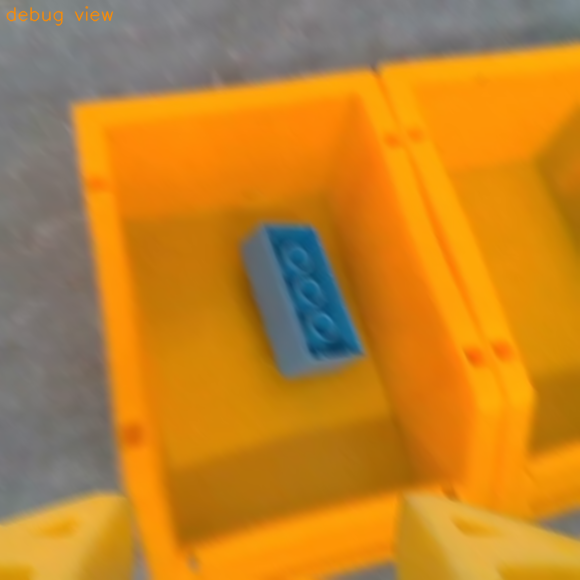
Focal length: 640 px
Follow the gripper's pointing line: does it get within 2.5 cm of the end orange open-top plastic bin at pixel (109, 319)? No
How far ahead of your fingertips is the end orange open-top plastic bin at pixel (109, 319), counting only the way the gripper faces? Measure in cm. About 10.9 cm
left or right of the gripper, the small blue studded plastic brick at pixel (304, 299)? Right
